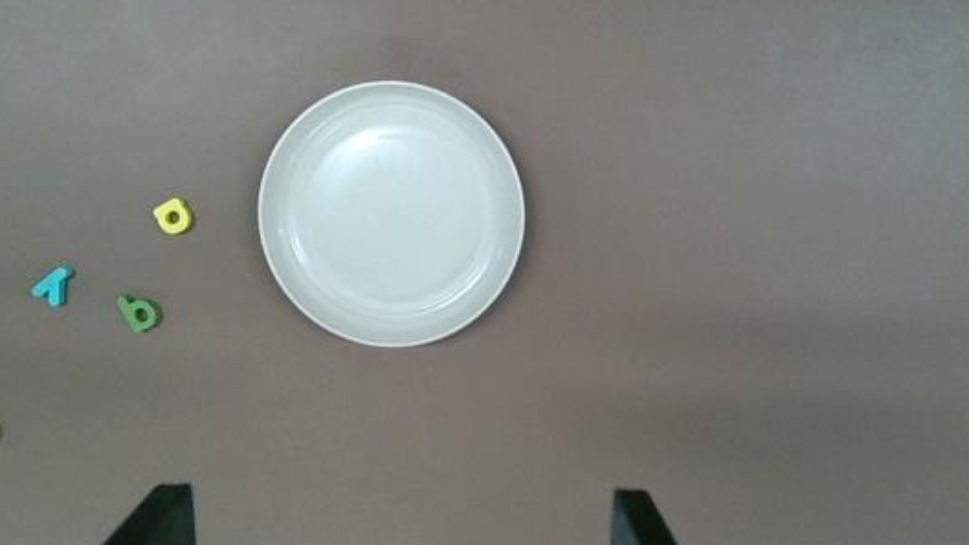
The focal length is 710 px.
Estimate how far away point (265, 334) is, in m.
0.570
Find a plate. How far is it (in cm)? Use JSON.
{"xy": [391, 202], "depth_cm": 54.5}
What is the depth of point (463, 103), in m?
0.537
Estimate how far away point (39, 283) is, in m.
0.564
